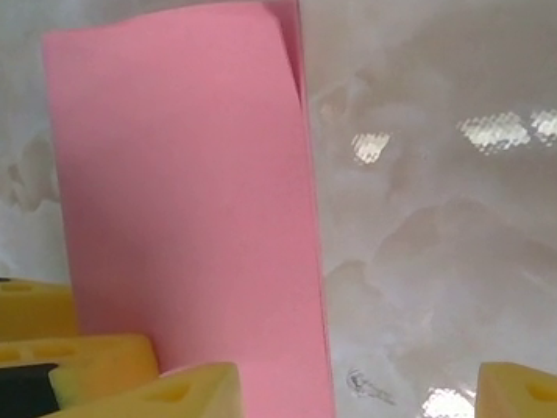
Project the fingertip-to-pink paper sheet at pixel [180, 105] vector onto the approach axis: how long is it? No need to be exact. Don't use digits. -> Ninety-four millimetres
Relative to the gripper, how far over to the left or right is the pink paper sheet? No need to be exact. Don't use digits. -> Left: fifty millimetres
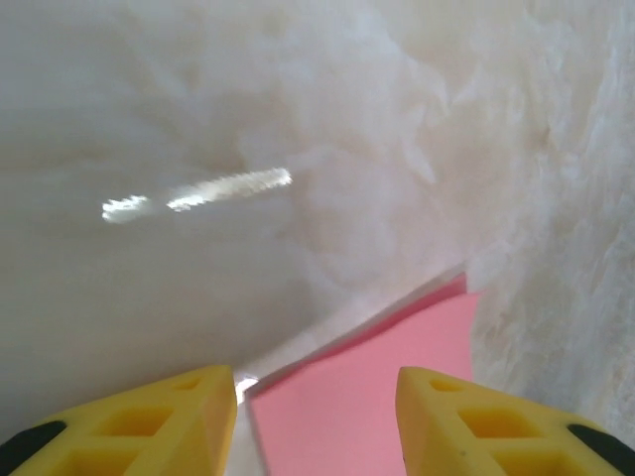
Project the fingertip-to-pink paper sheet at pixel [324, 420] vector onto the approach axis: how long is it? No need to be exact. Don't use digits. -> Ten millimetres
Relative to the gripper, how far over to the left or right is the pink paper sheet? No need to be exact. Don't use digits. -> Right: three millimetres
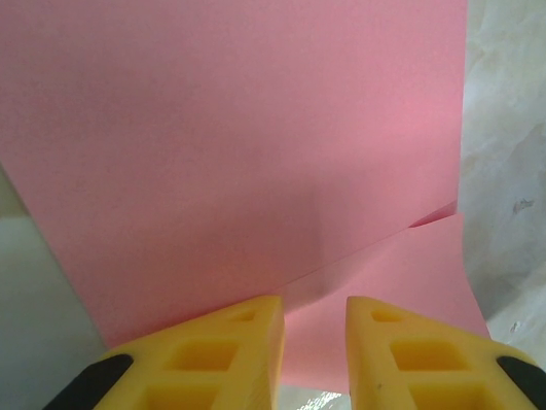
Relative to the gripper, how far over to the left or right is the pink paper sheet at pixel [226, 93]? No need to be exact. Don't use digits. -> Left: fifteen millimetres
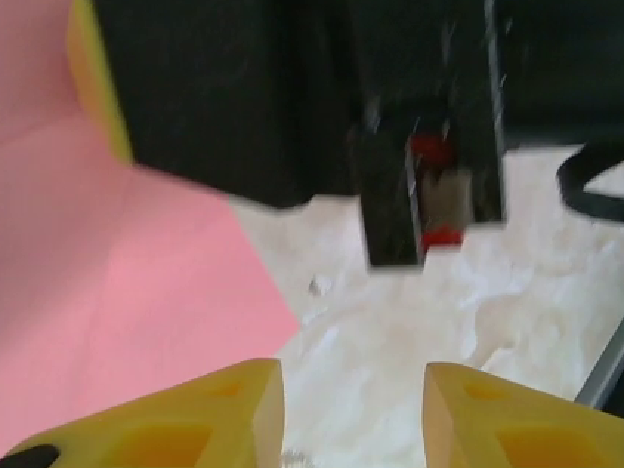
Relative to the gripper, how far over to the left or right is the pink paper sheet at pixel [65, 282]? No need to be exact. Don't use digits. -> Left: sixty-nine millimetres
